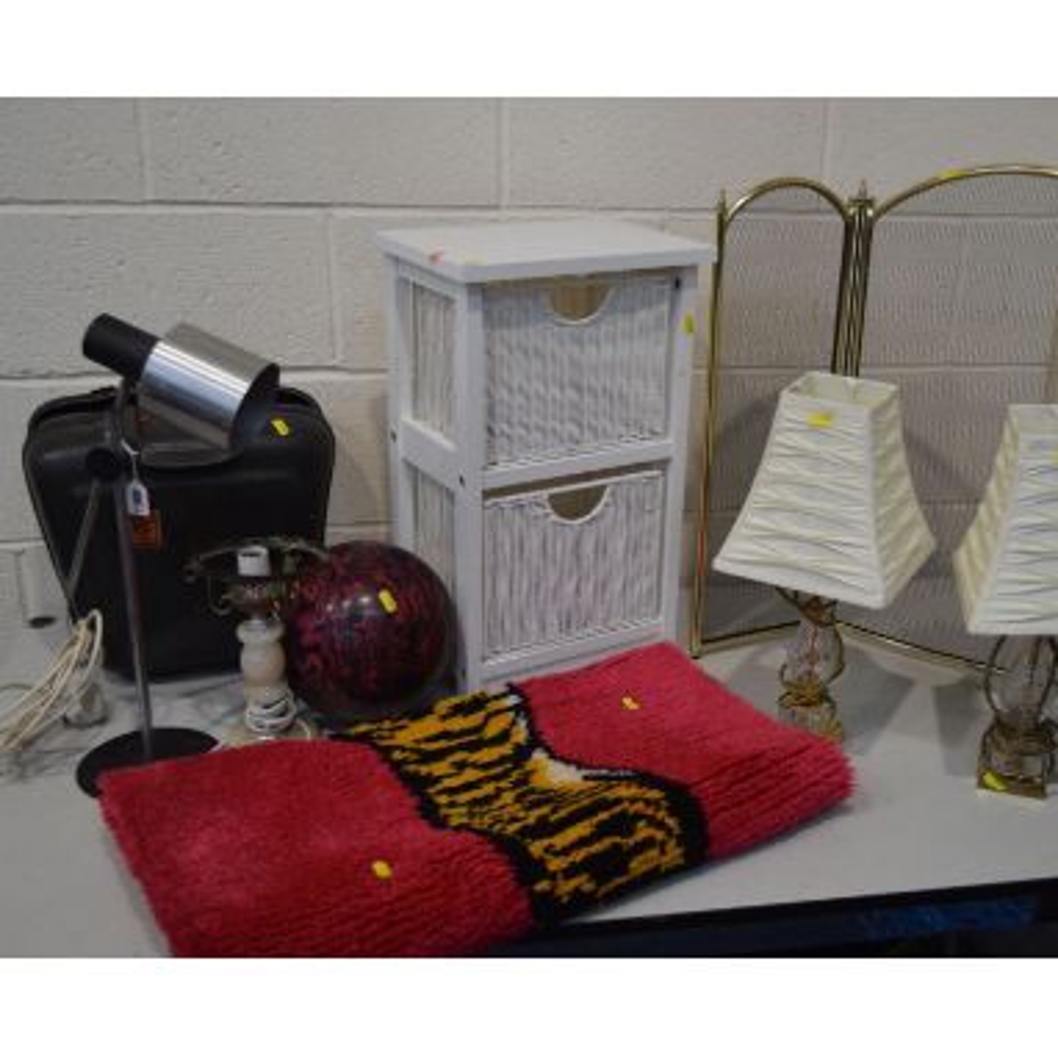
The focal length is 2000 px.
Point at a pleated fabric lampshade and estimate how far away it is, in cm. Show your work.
Location: (832, 497)
Endpoints: (821, 594), (846, 378)
Size in the image = √((846 - 821)² + (594 - 378)²) = 217 px
Actual size ≈ 25.2 cm
Depth = focal length · actual size / size in the image = 2000 · 25.2 / 217 = 232.3 cm
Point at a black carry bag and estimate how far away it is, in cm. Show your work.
Location: (173, 519)
Endpoints: (51, 555), (330, 469)
Size in the image = √((330 - 51)² + (555 - 469)²) = 292 px
Actual size ≈ 35.7 cm
Depth = focal length · actual size / size in the image = 2000 · 35.7 / 292 = 244.5 cm
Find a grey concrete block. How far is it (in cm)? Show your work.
Location: (325, 150)
Endpoints: (150, 148), (497, 153)
Size in the image = √((497 - 150)² + (153 - 148)²) = 347 px
Actual size ≈ 45.7 cm
Depth = focal length · actual size / size in the image = 2000 · 45.7 / 347 = 263.4 cm
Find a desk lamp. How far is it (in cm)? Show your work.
Location: (206, 416)
Endpoints: (95, 793), (184, 328)
Size in the image = √((184 - 95)² + (793 - 328)²) = 473 px
Actual size ≈ 53.4 cm
Depth = focal length · actual size / size in the image = 2000 · 53.4 / 473 = 225.8 cm
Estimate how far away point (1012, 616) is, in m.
2.239
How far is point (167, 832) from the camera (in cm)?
213.7
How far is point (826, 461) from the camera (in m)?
2.308
